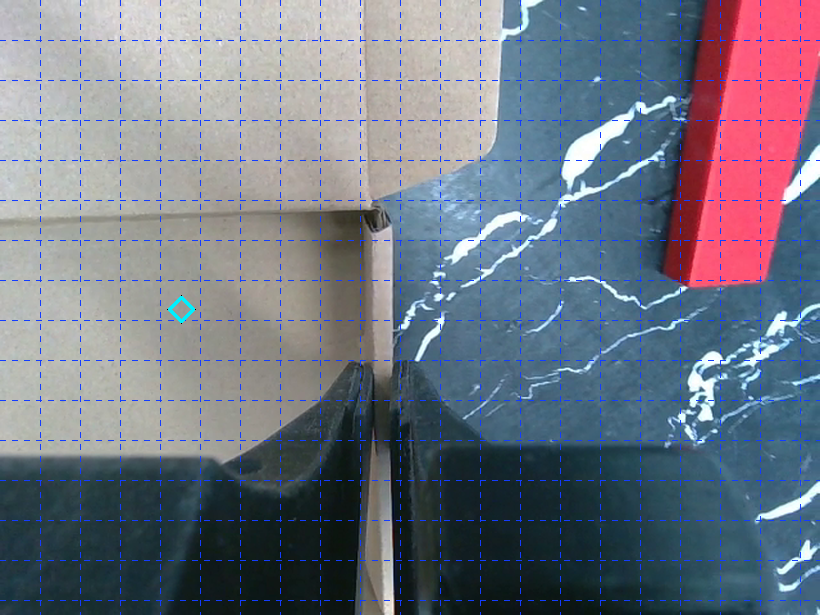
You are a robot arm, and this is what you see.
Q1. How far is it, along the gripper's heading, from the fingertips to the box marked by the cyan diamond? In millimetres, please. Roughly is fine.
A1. About 7 mm

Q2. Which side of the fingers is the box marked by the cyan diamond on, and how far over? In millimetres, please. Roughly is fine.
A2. 55 mm left

